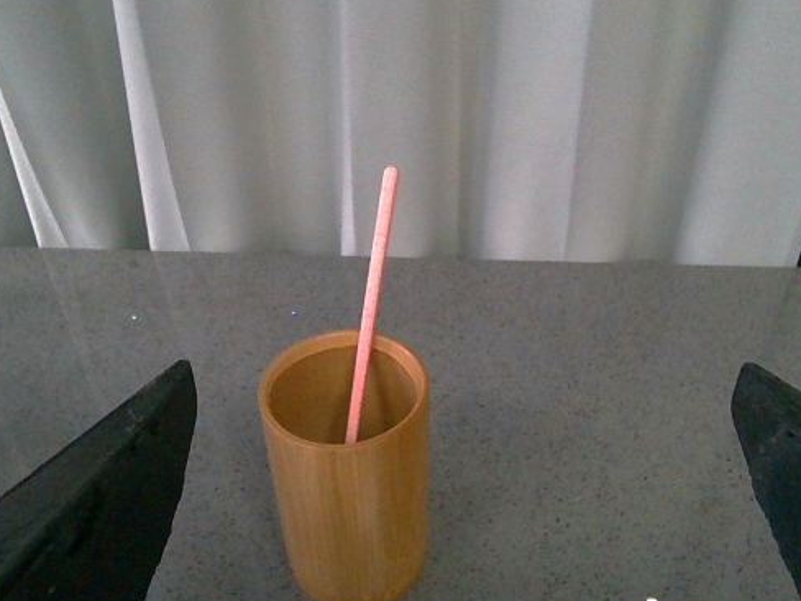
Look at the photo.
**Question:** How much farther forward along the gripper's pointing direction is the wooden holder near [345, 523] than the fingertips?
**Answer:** 121 millimetres

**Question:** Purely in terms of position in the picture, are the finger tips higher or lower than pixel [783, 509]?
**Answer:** higher

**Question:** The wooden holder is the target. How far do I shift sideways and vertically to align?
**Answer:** left: 33 millimetres; down: 201 millimetres

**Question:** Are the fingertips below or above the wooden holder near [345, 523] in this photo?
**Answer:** above

